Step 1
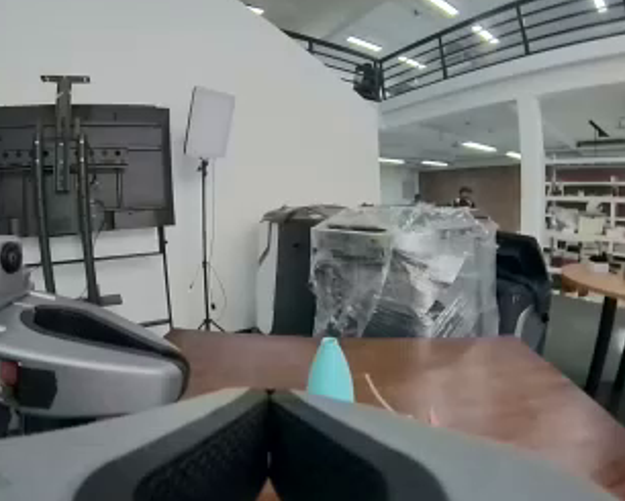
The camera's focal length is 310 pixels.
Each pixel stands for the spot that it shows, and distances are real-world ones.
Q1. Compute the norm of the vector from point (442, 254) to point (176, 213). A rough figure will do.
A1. About 1.4 m.

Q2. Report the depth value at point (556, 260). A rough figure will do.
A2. 3.3 m or so.

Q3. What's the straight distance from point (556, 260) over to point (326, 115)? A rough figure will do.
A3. It's about 3.2 m.

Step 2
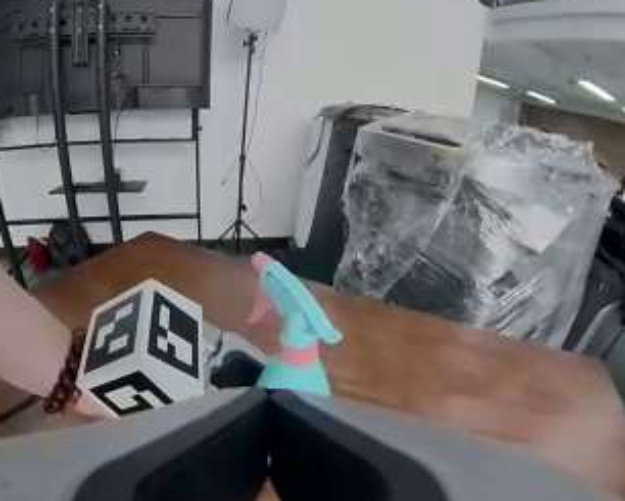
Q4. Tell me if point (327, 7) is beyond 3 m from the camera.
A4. nope

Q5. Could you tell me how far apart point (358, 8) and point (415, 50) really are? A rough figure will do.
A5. About 0.5 m, straight-line.

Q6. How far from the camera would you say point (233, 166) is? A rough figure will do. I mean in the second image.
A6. Maybe 1.6 m.

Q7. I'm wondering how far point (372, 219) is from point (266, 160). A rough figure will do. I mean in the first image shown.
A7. ~1.3 m

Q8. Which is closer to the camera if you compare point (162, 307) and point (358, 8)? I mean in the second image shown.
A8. It's point (162, 307).

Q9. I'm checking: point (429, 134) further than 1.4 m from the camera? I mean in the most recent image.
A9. nope

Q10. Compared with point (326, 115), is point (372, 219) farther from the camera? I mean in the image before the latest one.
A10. nope

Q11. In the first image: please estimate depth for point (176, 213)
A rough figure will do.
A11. About 1.7 m from the camera.

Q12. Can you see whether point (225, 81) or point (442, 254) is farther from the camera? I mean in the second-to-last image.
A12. Point (225, 81), I'd say.

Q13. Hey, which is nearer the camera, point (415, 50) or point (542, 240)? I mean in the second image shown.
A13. Going with point (542, 240).

